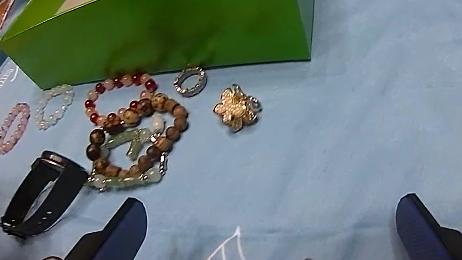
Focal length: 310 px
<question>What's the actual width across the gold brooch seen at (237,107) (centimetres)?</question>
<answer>2.4 cm</answer>
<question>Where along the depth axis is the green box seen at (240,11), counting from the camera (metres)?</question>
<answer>0.160 m</answer>
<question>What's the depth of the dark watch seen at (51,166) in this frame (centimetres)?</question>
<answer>16.3 cm</answer>
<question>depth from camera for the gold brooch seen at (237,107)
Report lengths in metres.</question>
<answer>0.163 m</answer>
